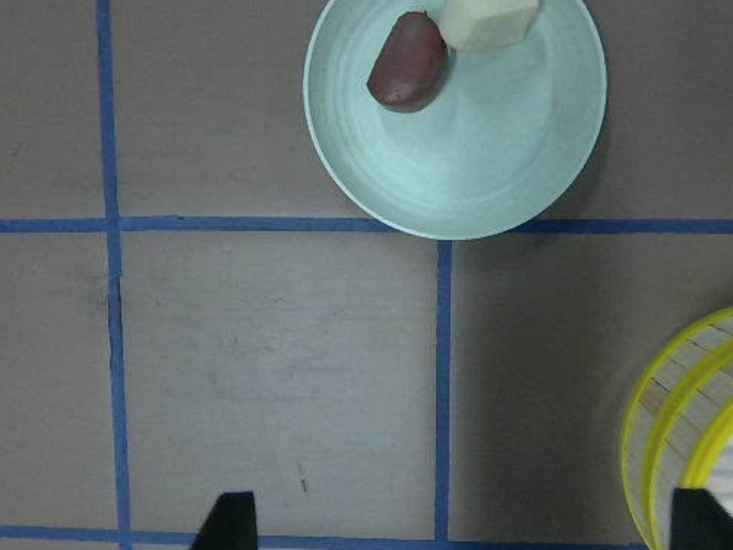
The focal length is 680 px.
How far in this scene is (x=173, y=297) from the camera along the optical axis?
507mm

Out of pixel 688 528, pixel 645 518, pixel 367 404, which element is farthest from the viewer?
pixel 367 404

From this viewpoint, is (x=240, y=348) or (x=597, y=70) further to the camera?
(x=240, y=348)

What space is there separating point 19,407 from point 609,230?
0.456 metres

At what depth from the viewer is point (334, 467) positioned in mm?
509

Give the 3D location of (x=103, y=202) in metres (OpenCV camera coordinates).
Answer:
(-0.191, -0.053, 0.504)

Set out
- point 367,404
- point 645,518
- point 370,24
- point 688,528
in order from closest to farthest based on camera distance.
1. point 688,528
2. point 645,518
3. point 370,24
4. point 367,404

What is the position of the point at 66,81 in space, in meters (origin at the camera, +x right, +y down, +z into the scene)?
(-0.215, -0.139, 0.496)

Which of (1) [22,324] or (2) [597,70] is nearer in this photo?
(2) [597,70]

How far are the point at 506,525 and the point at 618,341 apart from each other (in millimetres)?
159

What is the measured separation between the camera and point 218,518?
0.446 ft

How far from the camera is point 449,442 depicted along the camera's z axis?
49.7 centimetres

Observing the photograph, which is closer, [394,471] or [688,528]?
[688,528]

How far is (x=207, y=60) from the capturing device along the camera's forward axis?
1.584 ft

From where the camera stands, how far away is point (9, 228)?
51.4 centimetres

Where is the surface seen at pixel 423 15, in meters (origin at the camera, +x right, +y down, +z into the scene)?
(0.037, -0.167, 0.429)

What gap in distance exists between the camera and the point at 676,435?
0.395 meters

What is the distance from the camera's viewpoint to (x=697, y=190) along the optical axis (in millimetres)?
456

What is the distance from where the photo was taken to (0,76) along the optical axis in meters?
0.500

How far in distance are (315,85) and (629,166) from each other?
0.734ft

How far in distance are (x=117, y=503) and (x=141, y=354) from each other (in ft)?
0.387

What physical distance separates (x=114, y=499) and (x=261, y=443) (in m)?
0.122

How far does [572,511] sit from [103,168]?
42.4 cm
